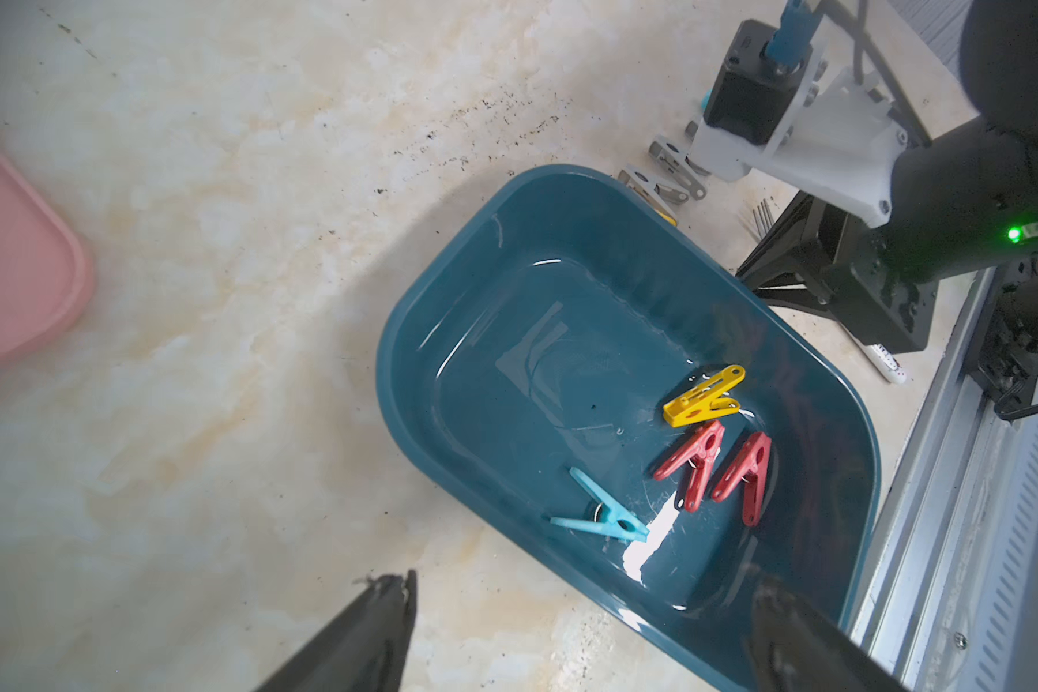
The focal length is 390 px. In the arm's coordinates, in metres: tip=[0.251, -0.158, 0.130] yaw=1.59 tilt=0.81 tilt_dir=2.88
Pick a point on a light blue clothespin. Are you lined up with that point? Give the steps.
Light blue clothespin: at (617, 525)
Going straight down, the gripper lands at: (526, 552)
Error right in the image ≈ 0.060 m
Error up in the image ≈ 0.004 m
Image right, in the arm's axes = (cos(yaw), sin(yaw)) = (cos(1.59), sin(1.59)) = (-0.019, 1.000)
Image up, in the arm's axes = (-sin(yaw), cos(yaw)) = (-1.000, -0.019)
Move = error right × image right + error up × image up = 0.060 × (-0.019, 1.000) + 0.004 × (-1.000, -0.019) = (-0.005, 0.060) m
New position = tip + move = (0.251, -0.158) + (-0.005, 0.060) = (0.246, -0.098) m
Length of the move = √((-0.005)² + 0.060²) = 0.060 m
Lined up (within 0.02 m)? 0.060 ≥ 0.02, so no
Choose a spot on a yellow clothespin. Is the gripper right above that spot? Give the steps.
Yellow clothespin: at (701, 405)
Going straight down, the gripper lands at: (526, 552)
Error right in the image ≈ 0.116 m
Error up in the image ≈ 0.067 m
Image right, in the arm's axes = (cos(yaw), sin(yaw)) = (cos(1.59), sin(1.59)) = (-0.019, 1.000)
Image up, in the arm's axes = (-sin(yaw), cos(yaw)) = (-1.000, -0.019)
Move = error right × image right + error up × image up = 0.116 × (-0.019, 1.000) + 0.067 × (-1.000, -0.019) = (-0.069, 0.115) m
New position = tip + move = (0.251, -0.158) + (-0.069, 0.115) = (0.182, -0.043) m
Length of the move = √((-0.069)² + 0.115²) = 0.134 m
Lined up (within 0.02 m)? 0.134 ≥ 0.02, so no
